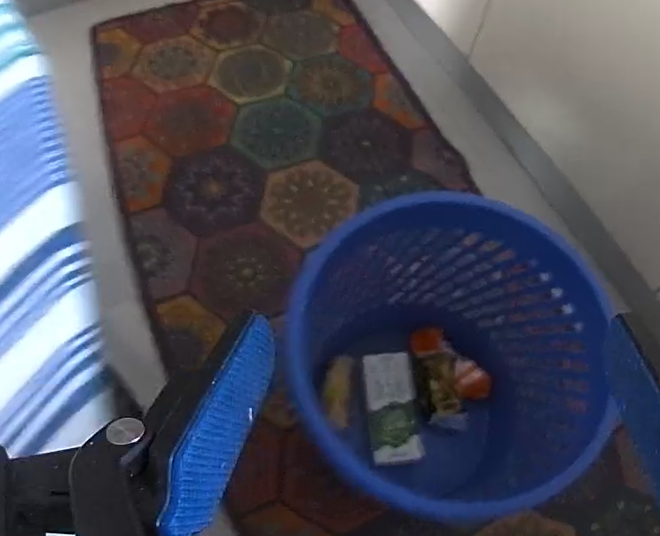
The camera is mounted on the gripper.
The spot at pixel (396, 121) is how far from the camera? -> About 0.773 metres.
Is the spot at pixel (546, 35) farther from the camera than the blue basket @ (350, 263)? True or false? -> True.
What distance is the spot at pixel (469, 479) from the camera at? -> About 0.511 metres.
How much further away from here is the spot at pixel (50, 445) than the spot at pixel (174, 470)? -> About 0.059 metres.
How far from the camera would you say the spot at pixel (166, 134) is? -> About 0.733 metres.
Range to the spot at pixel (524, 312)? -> About 0.476 metres.
